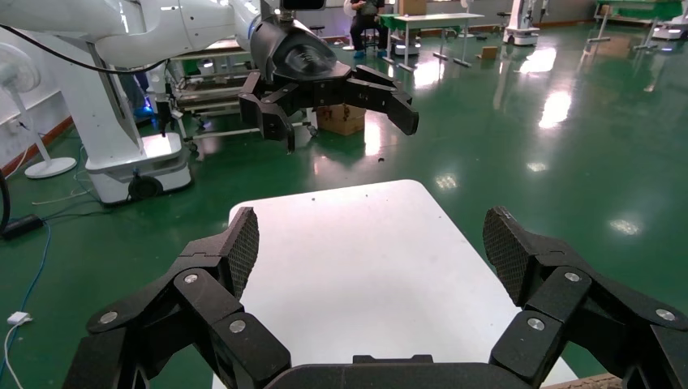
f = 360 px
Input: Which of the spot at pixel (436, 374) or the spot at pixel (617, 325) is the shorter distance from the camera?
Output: spot at pixel (436, 374)
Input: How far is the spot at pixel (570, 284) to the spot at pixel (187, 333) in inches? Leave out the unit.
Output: 4.2
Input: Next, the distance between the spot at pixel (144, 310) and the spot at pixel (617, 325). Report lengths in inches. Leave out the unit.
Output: 4.8
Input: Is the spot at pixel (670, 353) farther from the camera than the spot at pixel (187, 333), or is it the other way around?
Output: spot at pixel (187, 333)
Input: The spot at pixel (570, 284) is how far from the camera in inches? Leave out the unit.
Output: 3.7
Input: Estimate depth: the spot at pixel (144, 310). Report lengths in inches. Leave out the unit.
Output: 3.5
